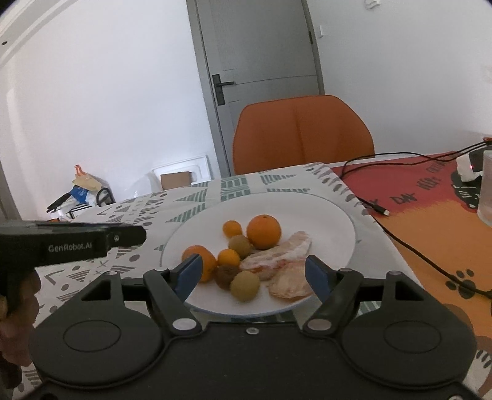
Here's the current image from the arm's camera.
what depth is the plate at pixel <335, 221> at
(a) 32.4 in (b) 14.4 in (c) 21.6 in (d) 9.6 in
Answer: d
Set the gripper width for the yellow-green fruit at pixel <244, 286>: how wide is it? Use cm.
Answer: 2.5 cm.
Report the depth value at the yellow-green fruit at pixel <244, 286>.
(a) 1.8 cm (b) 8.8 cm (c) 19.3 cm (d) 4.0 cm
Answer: c
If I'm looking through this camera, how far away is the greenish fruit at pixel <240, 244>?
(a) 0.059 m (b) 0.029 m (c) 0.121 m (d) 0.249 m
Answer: d
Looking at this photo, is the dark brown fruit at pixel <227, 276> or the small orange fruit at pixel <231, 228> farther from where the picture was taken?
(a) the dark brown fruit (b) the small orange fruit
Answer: b
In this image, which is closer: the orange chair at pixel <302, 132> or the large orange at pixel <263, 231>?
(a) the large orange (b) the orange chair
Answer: a
